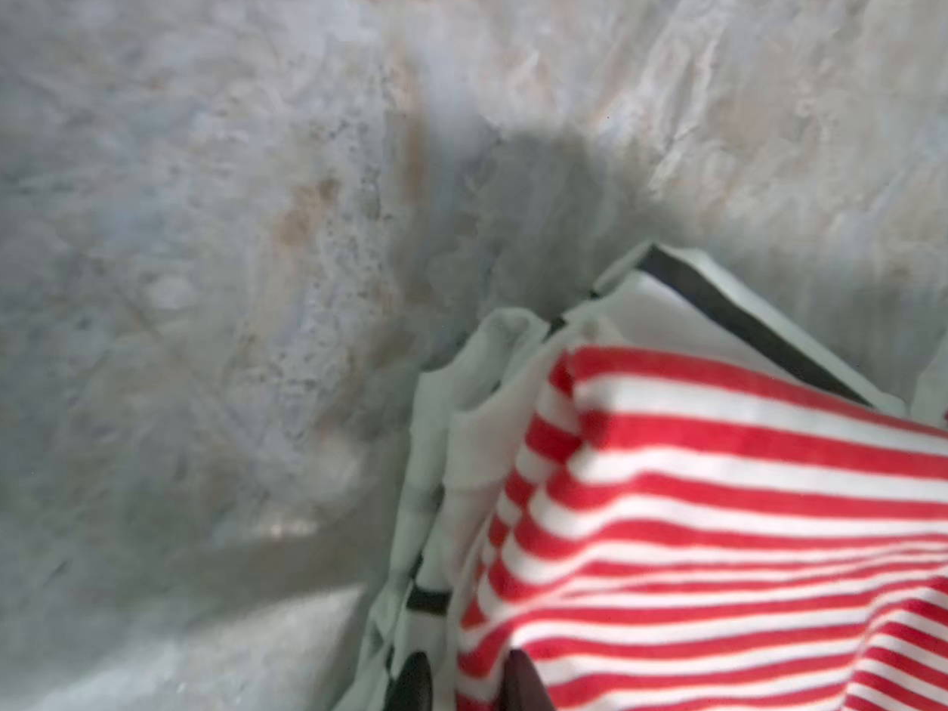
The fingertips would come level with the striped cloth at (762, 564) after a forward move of 0.024 meters.
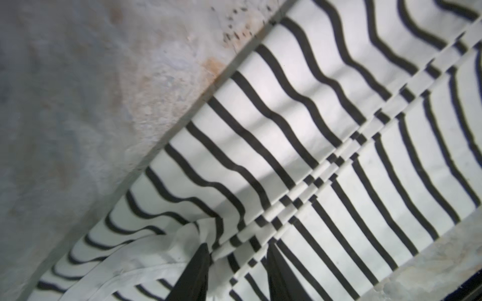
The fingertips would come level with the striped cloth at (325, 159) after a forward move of 0.029 meters.
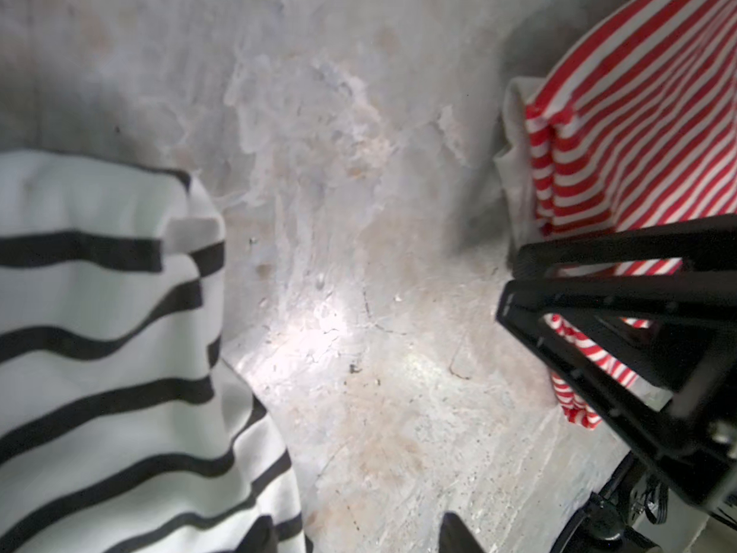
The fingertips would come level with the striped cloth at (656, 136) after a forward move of 0.130 meters.
